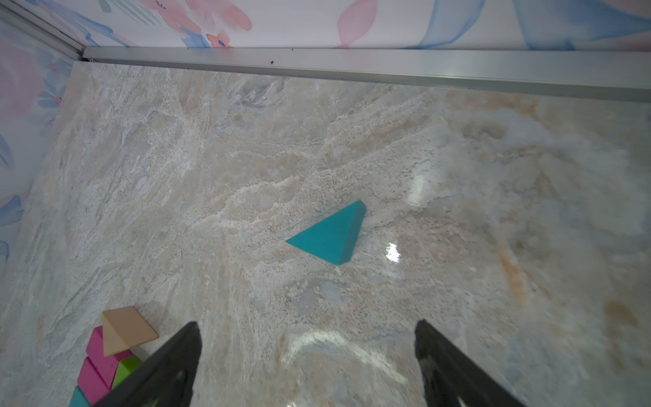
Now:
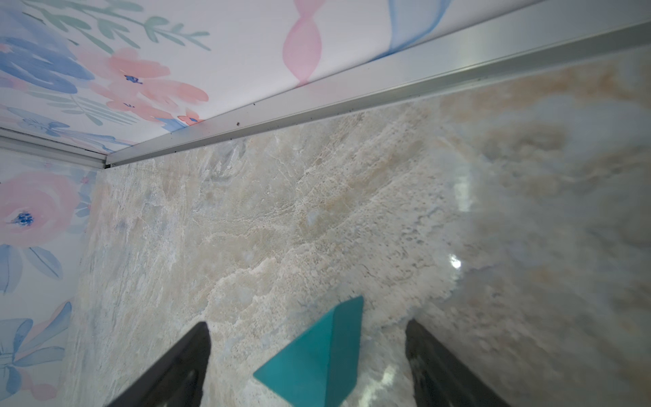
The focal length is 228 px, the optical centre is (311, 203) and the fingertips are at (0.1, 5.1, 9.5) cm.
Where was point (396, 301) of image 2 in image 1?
[388, 212]
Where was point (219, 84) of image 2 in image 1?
[269, 20]
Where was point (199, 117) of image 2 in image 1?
[229, 43]
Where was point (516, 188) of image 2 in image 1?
[473, 155]
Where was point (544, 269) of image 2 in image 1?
[475, 200]
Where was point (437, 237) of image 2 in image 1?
[423, 176]
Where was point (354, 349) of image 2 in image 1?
[355, 238]
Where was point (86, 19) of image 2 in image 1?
out of view
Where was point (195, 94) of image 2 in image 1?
[240, 20]
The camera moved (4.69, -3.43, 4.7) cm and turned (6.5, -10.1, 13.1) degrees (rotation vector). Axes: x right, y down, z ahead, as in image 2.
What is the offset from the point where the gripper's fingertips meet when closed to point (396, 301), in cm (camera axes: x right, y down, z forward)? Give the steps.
In image 1: (388, 212)
Lens distortion: small
With the camera's turn undone = (388, 212) rotated by (-6.5, 10.1, -13.1) degrees = (440, 216)
Disparity in y = 216 - 301 = -85 px
Pixels from centre = 216 - 203 = 13 px
Depth = (focal length · move down - pixels from centre · move ahead) / disparity = (228 · (-3.43) - 13 · 4.7) / (-85) = (-782.04 - 61.1) / (-85) = -843.14 / (-85) = 9.9 cm
Right of the camera ≈ 3.7 cm
Down from the camera ≈ 4.0 cm
From the fingertips = (right, down, depth) - fingertips = (3.7, 4.0, 9.9) - (0.1, 5.1, 9.5) = (3.6, -1.1, 0.4) cm
If I closed now, would that point be between the fingertips? maybe
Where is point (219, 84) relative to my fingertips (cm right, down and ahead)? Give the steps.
In image 1: (269, 20)
Lens distortion: small
With the camera's turn undone = (269, 20) rotated by (-6.5, 10.1, -13.1) degrees = (278, 72)
Disparity in x = 278 - 219 = 59 px
Pixels from centre = 278 - 311 = -33 px
Depth = (focal length · move right - pixels from centre · move ahead) / disparity = (228 · 4.69 - (-33) · 4.7) / 59 = (1069.32 - (-155.1)) / 59 = 1224.42 / 59 = 20.8 cm
Right of the camera ≈ -8.3 cm
Down from the camera ≈ -10.0 cm
From the fingertips = (right, down, depth) - fingertips = (-8.3, -10.0, 20.8) - (0.1, 5.1, 9.5) = (-8.4, -15.1, 11.3) cm
If I closed now, would that point be between the fingertips? no
